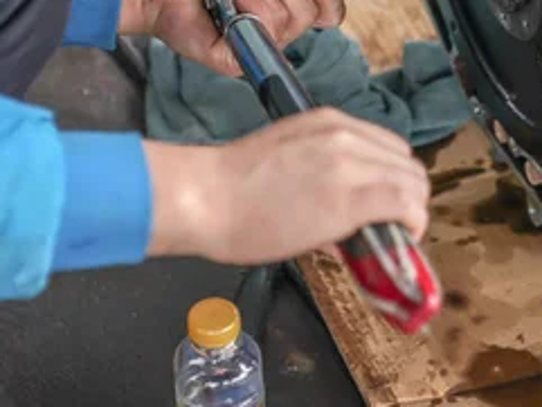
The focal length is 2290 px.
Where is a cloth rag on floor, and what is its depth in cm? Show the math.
Position in the image: (327, 84)
Endpoints: (147, 97), (462, 88)
Apparent span = sqrt((462 - 147)**2 + (97 - 88)**2) = 315 px
Real span ~ 23.7 cm
Depth = focal length * real span / apparent span = 2290 * 23.7 / 315 = 172.3 cm
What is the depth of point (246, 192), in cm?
119.1
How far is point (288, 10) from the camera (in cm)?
144.1
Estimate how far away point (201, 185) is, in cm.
119.9
